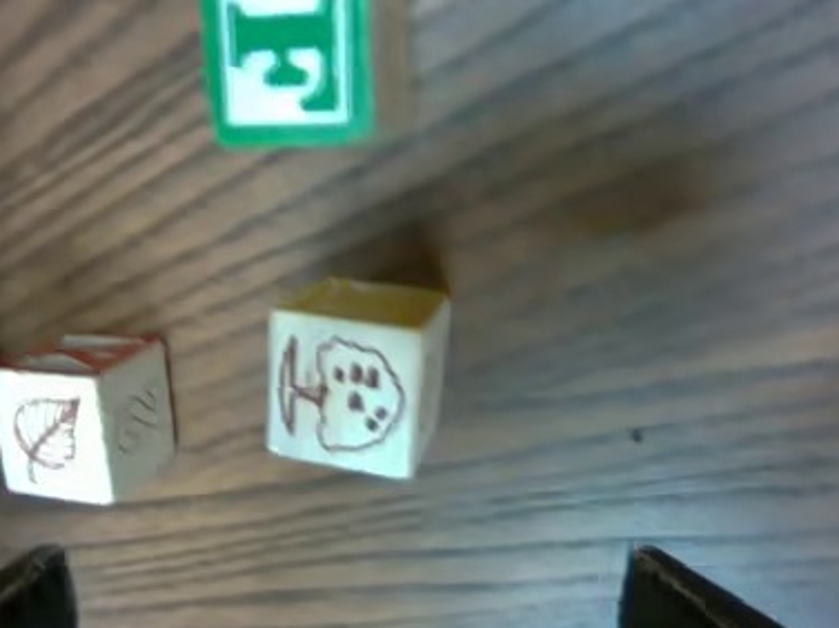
Question: Want the white block @ (79,395) farther from the image centre? Push it from which side, left or right?
Answer: Right.

Question: Would light from a torch held at the white block @ (79,395) have to travel left or right across the picture to reach the green-lettered block @ (301,16)?
Answer: Right.

